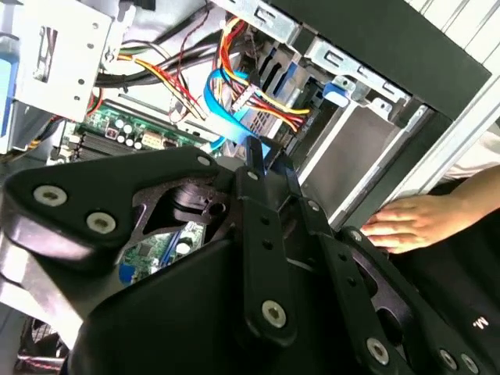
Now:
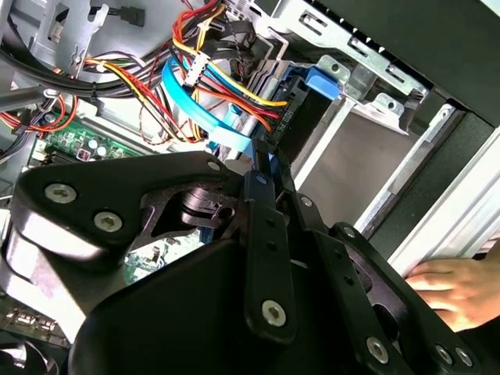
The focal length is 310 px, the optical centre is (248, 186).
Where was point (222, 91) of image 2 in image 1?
[262, 105]
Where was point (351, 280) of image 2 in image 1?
on the gripper
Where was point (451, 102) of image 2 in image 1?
[425, 104]
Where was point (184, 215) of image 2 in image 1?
moved
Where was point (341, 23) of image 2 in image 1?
[353, 56]
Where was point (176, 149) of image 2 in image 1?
[193, 123]
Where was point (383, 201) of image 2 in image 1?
[374, 173]
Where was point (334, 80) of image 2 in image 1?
[344, 90]
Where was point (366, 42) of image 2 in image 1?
[370, 69]
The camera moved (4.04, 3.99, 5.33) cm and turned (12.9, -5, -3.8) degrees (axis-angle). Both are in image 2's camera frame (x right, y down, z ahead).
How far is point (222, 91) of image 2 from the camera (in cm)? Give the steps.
Same point in image 1: (262, 105)
Lens distortion: small
With the camera's turn undone = (262, 105) rotated by (-12.9, 5, 3.8) degrees = (291, 178)
Parallax in y = 178 − 91 = 87 px
Pixels from centre = 178 − 186 = -8 px
Depth = (focal length × move down − pixels from centre × move ahead) ÷ parallax = (310 × 3.99 − (-8) × 5.33) ÷ 87 = (1236.9 − (-42.64)) ÷ 87 = 1279.54 ÷ 87 = 14.7 cm
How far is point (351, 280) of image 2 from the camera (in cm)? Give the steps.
Same point in image 1: it moves with the camera, so can't triangulate
Depth ≈ 8.5 cm
